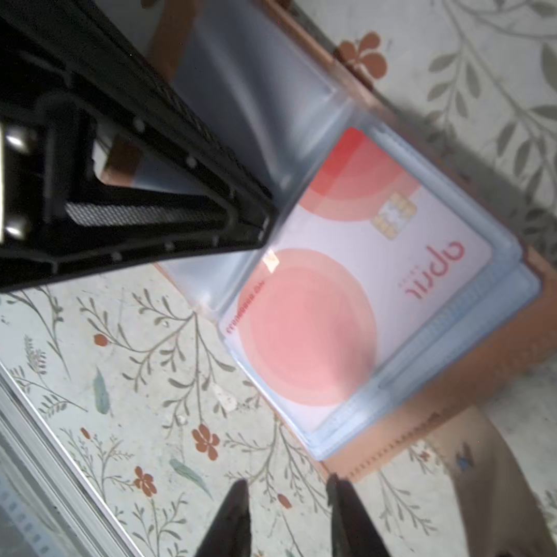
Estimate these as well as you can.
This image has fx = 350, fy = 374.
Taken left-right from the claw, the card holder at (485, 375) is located 6 centimeters to the right.
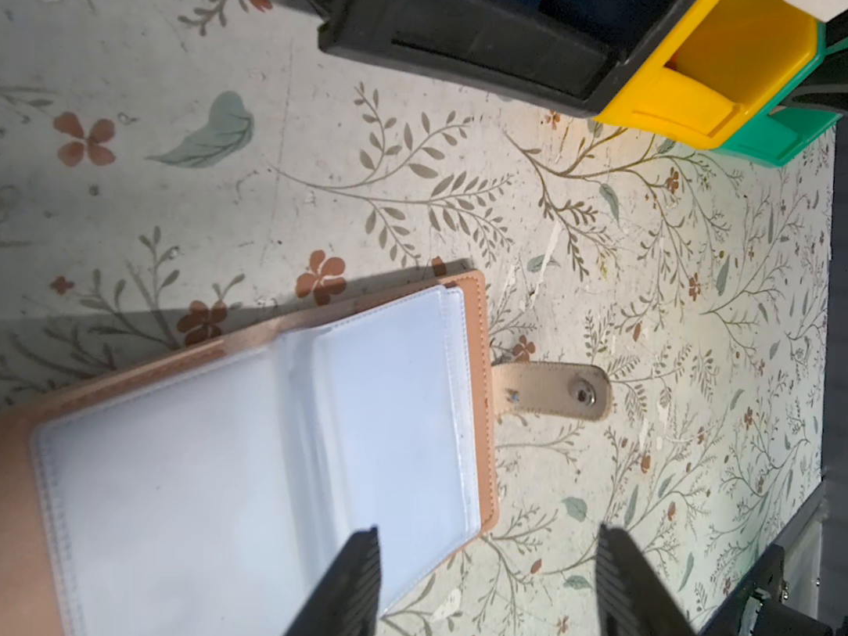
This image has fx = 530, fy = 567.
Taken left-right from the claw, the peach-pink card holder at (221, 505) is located 7 centimeters to the left.
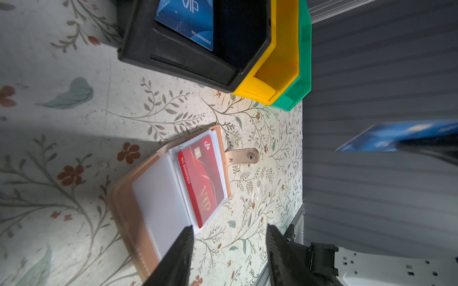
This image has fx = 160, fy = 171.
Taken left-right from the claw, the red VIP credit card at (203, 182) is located 3 centimeters to the left.
